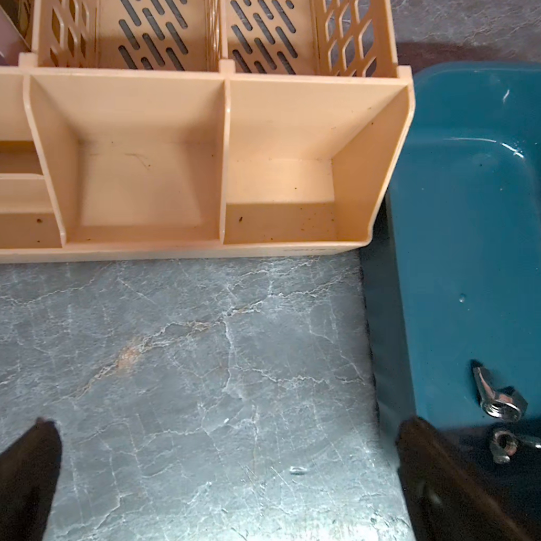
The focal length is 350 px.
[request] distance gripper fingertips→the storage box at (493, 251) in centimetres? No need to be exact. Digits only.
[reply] 25
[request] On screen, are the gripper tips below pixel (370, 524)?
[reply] no
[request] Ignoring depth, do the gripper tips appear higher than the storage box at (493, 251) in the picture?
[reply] no
